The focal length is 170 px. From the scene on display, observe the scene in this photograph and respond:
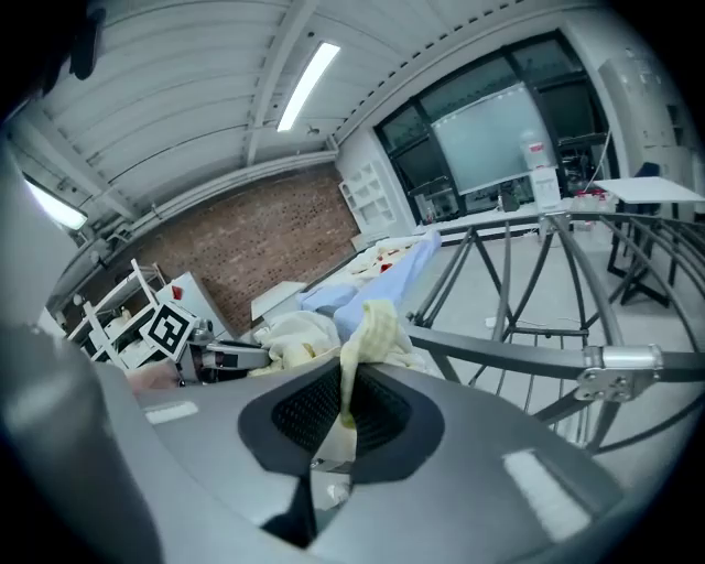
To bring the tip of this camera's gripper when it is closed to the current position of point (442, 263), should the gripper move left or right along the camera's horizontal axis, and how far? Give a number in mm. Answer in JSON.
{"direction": "right", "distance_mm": 1334}

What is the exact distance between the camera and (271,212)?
2599 mm

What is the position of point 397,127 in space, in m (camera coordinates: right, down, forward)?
(0.855, -2.718, 2.349)

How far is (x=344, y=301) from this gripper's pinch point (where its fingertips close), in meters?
0.275

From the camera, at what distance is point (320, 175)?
3.135 metres

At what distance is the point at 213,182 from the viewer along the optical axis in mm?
1698

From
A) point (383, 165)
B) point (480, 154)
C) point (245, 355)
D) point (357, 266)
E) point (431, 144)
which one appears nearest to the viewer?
point (245, 355)

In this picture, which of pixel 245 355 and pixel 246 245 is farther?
pixel 246 245

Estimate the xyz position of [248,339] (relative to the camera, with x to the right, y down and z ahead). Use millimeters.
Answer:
(-1631, 1017, 2324)

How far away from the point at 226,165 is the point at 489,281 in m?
3.883

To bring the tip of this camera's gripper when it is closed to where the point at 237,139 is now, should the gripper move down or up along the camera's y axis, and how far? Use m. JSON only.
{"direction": "up", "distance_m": 1.938}

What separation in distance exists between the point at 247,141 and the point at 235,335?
8.953 feet

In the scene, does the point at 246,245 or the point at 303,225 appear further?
the point at 303,225

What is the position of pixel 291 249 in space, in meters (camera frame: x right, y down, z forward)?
(-1.035, -0.477, 2.807)

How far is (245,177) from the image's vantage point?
208.0 cm

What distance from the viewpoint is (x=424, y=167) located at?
2.501 m

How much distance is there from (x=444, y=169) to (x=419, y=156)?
526 millimetres

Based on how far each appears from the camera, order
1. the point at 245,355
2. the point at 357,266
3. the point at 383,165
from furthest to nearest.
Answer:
the point at 383,165 → the point at 357,266 → the point at 245,355

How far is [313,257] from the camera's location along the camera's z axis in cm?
304.2

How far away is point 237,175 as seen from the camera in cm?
190.8

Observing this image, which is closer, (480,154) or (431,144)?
(480,154)

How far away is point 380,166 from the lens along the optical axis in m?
2.620

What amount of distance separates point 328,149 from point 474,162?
9.053ft

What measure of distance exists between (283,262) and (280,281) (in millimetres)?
326

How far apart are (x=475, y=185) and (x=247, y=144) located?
11.375 ft

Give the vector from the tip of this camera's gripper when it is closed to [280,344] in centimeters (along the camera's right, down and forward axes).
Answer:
(-9.7, 4.8, 11.9)

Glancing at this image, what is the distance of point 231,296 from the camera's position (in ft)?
7.297
